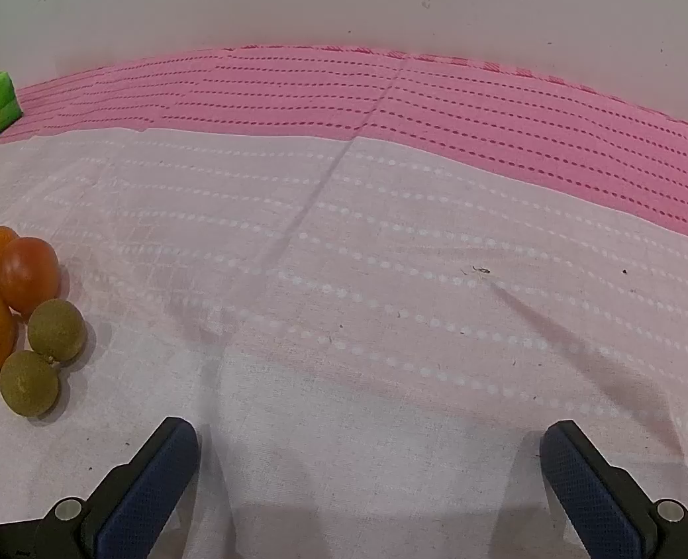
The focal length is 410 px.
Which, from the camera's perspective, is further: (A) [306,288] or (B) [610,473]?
(A) [306,288]

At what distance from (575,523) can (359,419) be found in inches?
2.67

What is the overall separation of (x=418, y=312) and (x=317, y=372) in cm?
4.0

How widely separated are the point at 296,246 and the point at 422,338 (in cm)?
6.1

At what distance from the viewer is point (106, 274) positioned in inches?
6.21

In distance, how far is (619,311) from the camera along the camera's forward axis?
13.5 centimetres

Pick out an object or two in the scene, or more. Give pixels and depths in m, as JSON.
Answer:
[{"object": "red tomato", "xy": [28, 273], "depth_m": 0.133}]

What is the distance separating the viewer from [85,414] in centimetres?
11.7

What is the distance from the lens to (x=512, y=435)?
10.9cm

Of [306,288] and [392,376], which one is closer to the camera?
[392,376]

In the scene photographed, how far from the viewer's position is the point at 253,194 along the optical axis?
7.22 inches

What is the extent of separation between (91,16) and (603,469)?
550 millimetres

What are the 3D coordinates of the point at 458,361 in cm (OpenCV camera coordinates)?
(3.7, 2.6, 12.6)

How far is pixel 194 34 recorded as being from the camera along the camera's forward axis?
328 millimetres

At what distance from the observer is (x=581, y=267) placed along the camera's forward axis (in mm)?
150

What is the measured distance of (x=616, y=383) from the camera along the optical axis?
4.58 inches

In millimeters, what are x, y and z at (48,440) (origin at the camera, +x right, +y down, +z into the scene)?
(-107, 55, 110)

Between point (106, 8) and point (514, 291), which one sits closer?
point (514, 291)
